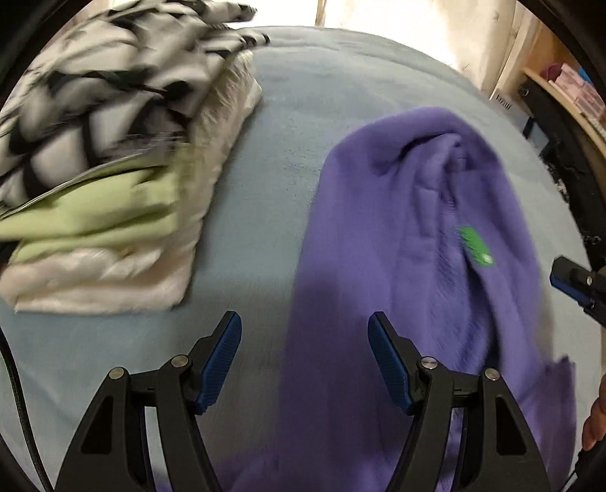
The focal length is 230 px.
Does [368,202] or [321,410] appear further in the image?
[368,202]

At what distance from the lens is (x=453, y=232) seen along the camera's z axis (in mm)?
154

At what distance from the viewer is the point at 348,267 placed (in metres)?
0.143

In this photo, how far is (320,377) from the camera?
12.0 cm

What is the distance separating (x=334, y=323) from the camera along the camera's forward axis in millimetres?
131

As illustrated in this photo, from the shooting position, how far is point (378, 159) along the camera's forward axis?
16.0 centimetres

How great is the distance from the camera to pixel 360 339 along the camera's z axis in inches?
5.06

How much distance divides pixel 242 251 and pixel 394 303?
0.106 m

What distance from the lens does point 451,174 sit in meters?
0.162

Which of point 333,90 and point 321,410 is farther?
point 333,90

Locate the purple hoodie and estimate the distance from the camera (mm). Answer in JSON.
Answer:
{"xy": [397, 265], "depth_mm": 149}

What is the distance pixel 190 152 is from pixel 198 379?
0.353ft

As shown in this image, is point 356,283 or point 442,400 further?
point 356,283

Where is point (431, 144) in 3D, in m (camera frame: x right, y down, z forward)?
(0.106, -0.092, 0.153)

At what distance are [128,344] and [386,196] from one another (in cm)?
21.0

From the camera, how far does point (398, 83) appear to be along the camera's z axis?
0.306 m

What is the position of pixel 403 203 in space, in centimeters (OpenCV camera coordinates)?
(7.5, -4.0, 15.9)

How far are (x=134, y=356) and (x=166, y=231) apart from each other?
0.321ft
